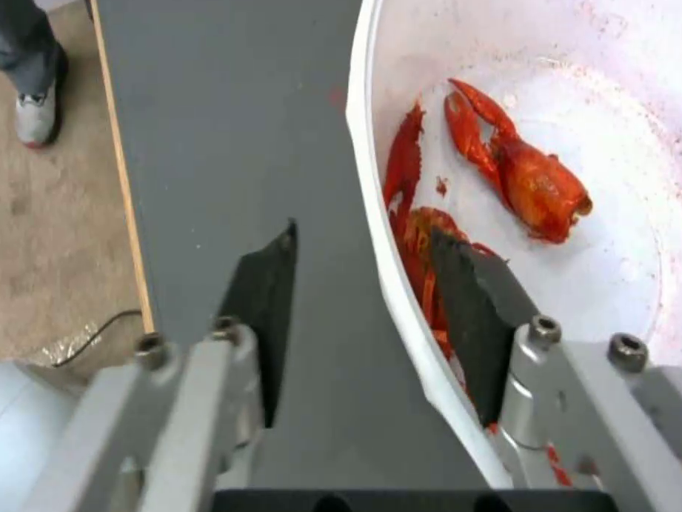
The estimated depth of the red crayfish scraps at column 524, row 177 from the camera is 17.9 cm.
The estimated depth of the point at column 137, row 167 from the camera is 20.4 cm.
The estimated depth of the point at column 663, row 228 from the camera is 19.8 cm.
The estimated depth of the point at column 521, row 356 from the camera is 7.9 cm.
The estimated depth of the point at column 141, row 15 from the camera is 23.3 cm.
